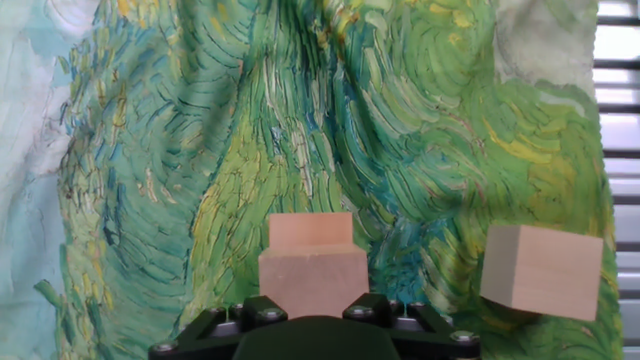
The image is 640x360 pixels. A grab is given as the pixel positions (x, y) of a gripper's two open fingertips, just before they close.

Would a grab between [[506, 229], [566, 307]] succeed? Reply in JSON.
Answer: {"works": false, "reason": "too_narrow"}

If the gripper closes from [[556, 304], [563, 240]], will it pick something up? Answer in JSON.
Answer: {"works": false, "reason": "too_narrow"}

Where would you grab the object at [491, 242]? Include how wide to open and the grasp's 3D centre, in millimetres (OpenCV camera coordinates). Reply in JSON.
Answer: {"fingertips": [[531, 316], [541, 220]], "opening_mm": 73, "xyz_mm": [163, 71, 346]}

